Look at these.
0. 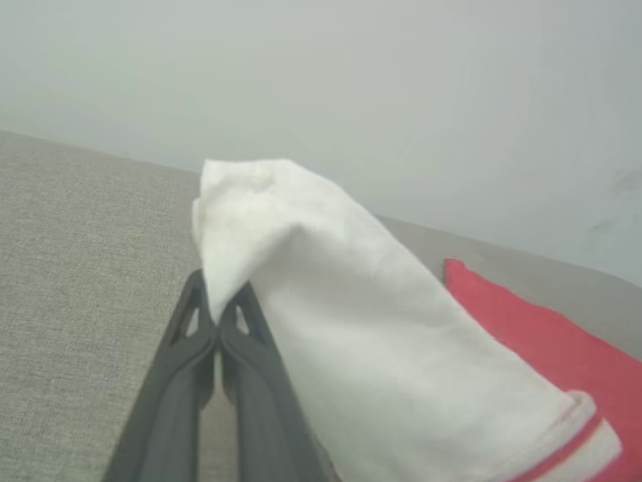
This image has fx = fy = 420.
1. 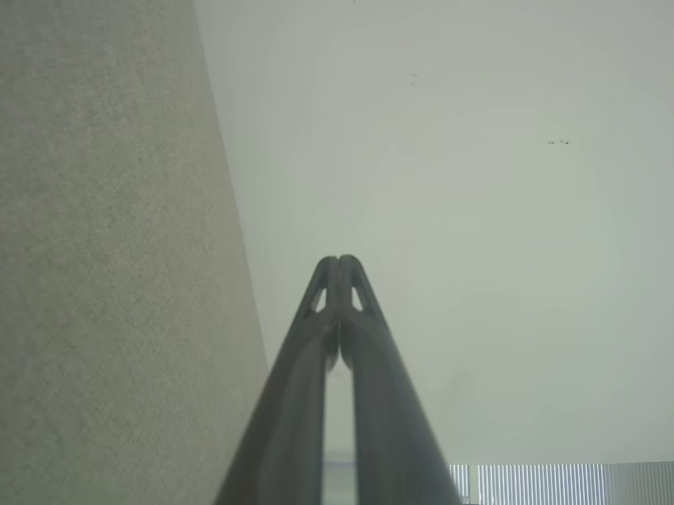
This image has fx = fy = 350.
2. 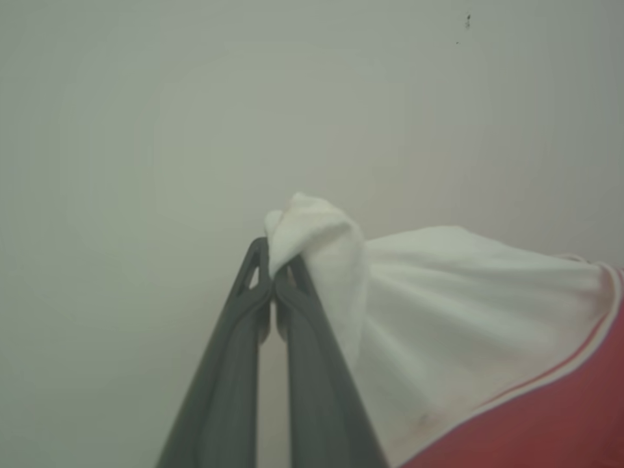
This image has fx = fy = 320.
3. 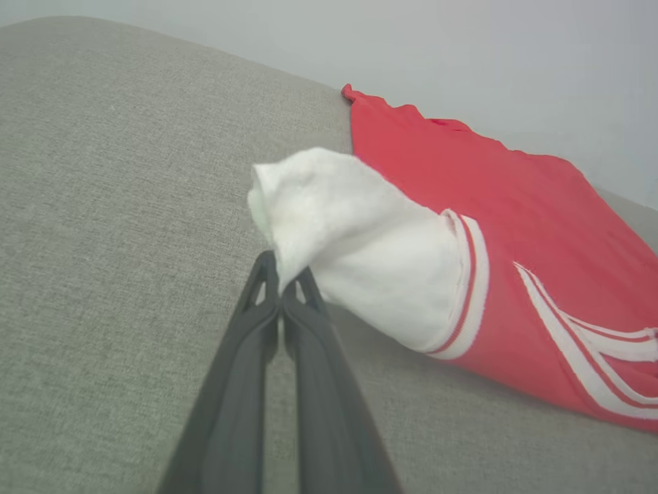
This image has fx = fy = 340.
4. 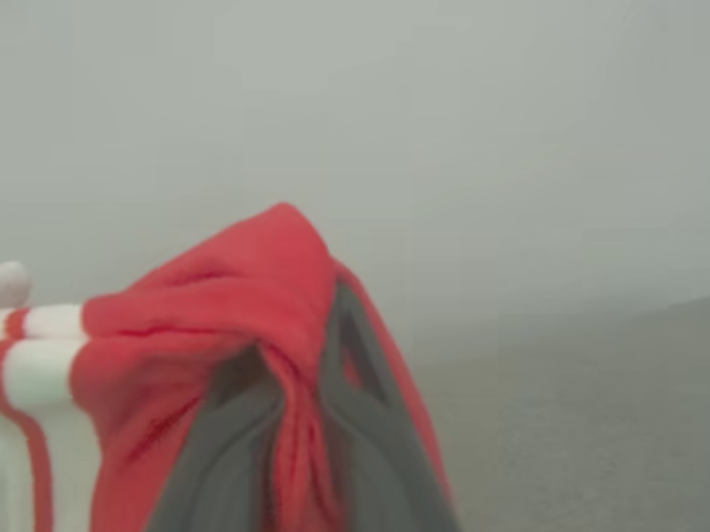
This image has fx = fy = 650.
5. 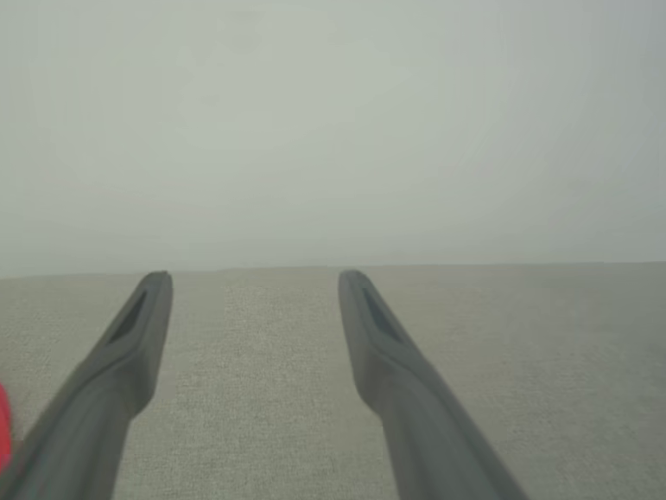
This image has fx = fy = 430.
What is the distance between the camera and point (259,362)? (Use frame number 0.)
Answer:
approximately 0.071 m
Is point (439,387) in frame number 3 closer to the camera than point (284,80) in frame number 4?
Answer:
yes
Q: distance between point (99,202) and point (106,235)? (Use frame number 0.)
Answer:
approximately 0.053 m
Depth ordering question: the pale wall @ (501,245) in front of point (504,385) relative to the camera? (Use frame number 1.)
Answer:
yes
